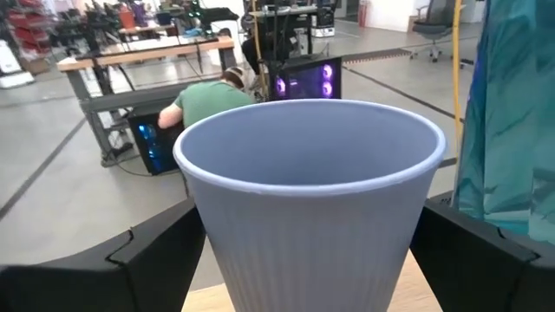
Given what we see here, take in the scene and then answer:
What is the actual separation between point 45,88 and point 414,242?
602.9 centimetres

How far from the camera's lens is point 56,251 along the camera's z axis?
158.1cm

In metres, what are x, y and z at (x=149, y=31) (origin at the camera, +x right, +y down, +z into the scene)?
(-1.031, -1.008, 2.207)

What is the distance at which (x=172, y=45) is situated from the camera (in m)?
2.115

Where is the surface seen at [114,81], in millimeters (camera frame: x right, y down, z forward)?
(-1538, -718, 2599)

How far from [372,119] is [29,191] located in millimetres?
2811

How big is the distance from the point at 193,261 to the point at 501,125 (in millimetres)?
137

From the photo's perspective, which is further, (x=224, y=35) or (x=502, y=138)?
(x=224, y=35)

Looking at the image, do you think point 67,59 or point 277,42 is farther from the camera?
point 277,42

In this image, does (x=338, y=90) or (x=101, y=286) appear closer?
(x=101, y=286)

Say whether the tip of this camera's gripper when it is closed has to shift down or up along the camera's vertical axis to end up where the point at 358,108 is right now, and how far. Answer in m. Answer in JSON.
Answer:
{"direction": "up", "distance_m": 0.039}

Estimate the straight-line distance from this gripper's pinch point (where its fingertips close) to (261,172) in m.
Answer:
0.028

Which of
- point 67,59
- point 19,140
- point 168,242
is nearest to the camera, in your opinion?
point 168,242

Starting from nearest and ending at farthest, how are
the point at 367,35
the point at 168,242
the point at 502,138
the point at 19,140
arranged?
the point at 168,242
the point at 502,138
the point at 19,140
the point at 367,35

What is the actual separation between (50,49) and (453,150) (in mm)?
6107

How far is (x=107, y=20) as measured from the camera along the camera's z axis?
2.183m

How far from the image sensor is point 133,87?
2.675 m

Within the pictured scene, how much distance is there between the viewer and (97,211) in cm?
186.1

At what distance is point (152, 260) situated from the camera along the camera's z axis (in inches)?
2.68

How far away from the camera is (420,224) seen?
9.2 cm

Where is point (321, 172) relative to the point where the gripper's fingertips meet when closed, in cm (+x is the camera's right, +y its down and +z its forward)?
(0.9, -1.3, 1.8)

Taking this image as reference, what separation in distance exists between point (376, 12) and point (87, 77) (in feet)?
16.684

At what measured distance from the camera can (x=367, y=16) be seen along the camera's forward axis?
18.224 feet

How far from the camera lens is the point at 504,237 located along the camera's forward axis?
0.069 m

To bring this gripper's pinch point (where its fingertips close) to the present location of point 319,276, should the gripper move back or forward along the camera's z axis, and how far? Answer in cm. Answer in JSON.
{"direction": "back", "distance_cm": 3.8}

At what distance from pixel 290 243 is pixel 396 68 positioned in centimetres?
448.4

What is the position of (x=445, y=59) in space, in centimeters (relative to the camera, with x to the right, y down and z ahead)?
(248.8, -149.5, 418.1)
